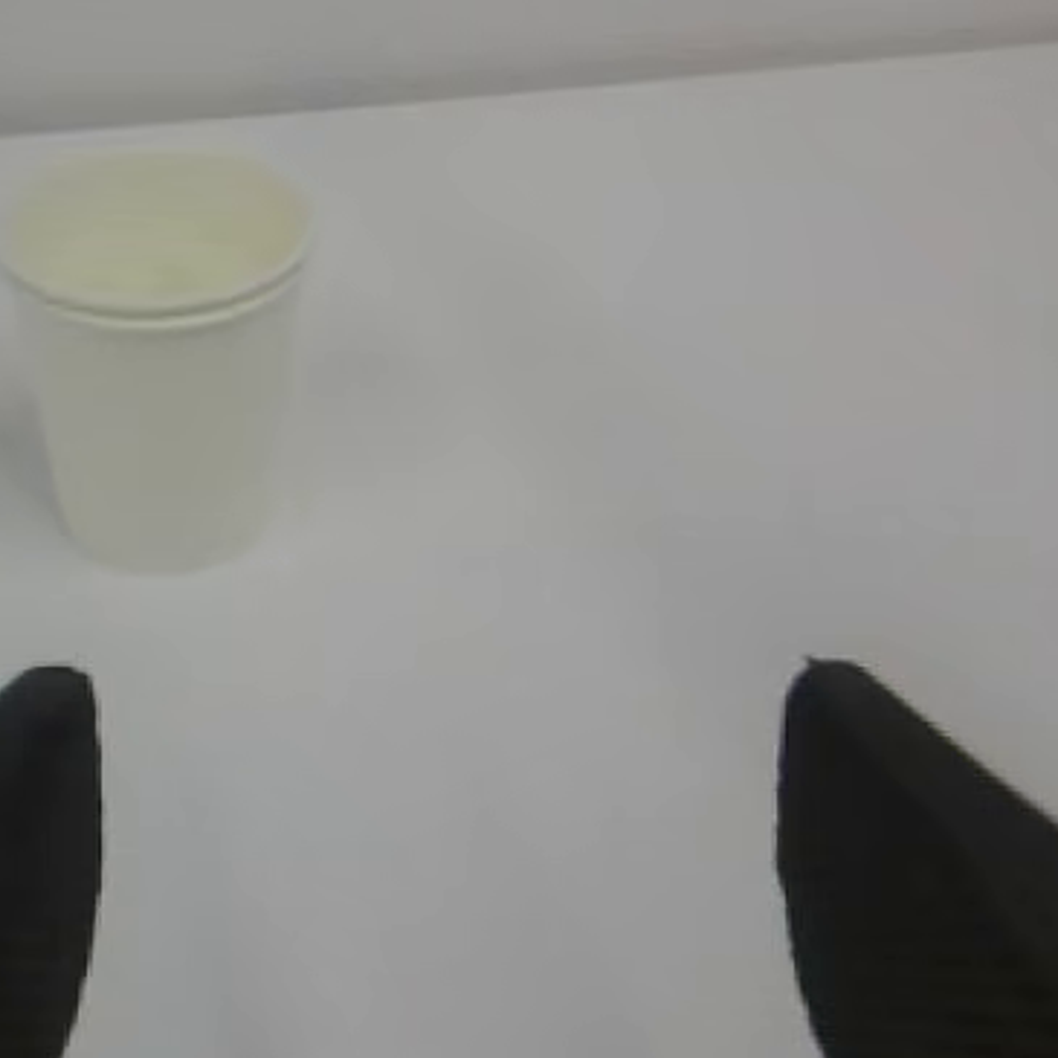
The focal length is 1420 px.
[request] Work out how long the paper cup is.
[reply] 9.9 centimetres
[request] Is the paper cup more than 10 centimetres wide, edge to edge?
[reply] Nope
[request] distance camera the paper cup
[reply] 34.1 centimetres
